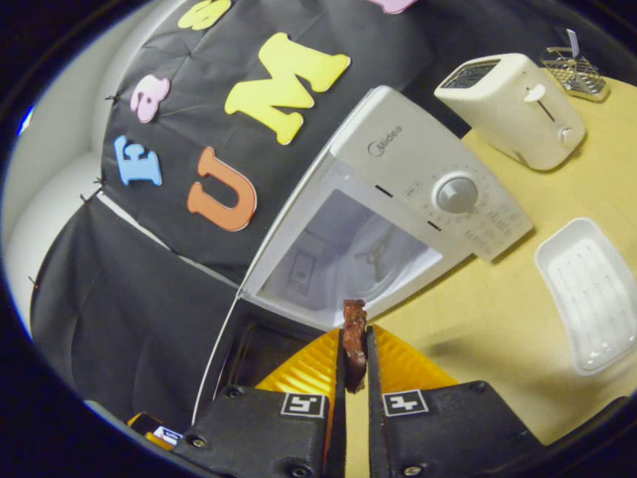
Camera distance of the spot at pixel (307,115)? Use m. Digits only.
0.600

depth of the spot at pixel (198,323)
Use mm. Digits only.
830

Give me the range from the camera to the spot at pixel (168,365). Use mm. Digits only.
851

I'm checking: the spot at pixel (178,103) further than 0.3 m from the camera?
yes

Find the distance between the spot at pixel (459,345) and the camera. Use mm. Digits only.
220

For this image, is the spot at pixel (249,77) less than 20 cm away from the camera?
no

